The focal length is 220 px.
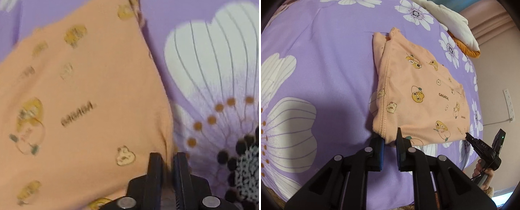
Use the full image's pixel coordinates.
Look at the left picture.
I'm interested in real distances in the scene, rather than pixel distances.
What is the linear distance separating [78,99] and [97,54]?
0.04 metres

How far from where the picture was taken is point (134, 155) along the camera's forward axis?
13.3 cm

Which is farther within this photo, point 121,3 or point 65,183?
point 121,3

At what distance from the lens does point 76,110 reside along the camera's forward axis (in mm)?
165

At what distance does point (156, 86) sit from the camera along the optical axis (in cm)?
14.7

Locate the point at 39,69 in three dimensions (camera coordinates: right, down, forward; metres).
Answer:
(-0.088, -0.034, 0.203)

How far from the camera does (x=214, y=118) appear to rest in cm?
12.7

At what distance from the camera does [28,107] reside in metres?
0.19

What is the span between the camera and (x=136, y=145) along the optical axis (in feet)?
0.45

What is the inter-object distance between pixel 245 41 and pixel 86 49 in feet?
0.42

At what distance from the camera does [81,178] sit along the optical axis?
0.468 feet

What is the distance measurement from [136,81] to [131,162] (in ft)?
0.18

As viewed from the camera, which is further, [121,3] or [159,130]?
[121,3]

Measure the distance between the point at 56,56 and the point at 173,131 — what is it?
0.13 m

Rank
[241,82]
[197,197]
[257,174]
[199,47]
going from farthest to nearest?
[199,47] → [241,82] → [257,174] → [197,197]

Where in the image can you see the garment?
(52, 115)

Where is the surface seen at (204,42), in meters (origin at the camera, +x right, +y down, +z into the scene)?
(0.055, -0.047, 0.155)

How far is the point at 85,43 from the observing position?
0.628ft
